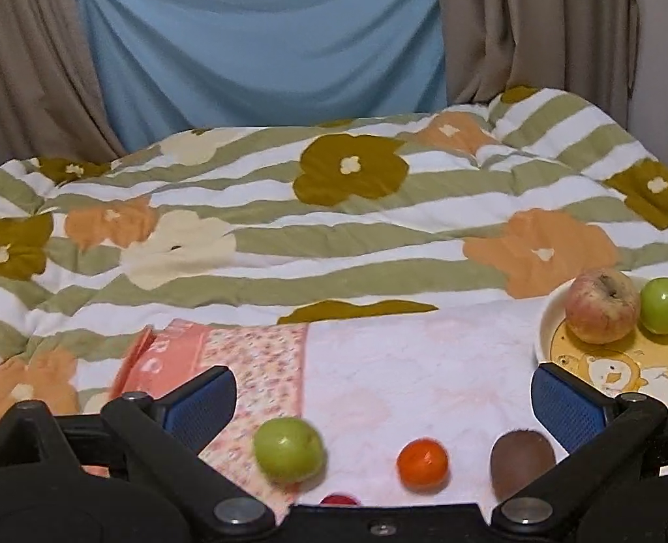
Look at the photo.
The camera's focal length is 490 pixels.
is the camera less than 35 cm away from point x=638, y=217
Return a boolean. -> False
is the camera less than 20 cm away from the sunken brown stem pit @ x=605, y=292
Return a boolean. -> False
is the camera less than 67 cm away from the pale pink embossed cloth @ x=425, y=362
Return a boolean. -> True
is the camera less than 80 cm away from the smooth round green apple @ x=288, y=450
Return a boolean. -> True
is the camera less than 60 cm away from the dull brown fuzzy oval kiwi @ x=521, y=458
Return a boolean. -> True
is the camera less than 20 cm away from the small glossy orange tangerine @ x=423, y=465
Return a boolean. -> False
